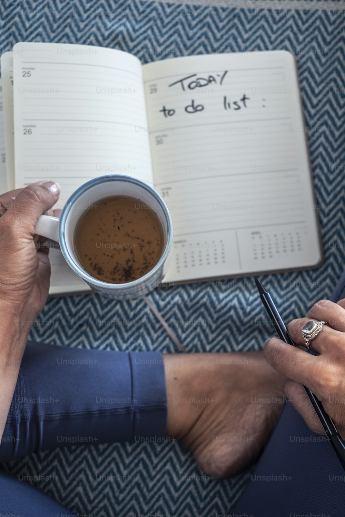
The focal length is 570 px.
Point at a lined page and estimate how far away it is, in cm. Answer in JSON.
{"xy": [77, 123], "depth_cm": 47.8}
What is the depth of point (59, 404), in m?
0.451
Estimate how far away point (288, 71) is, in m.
0.515
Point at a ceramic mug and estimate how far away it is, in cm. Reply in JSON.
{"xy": [90, 199], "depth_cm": 40.6}
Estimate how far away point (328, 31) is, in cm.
52.7
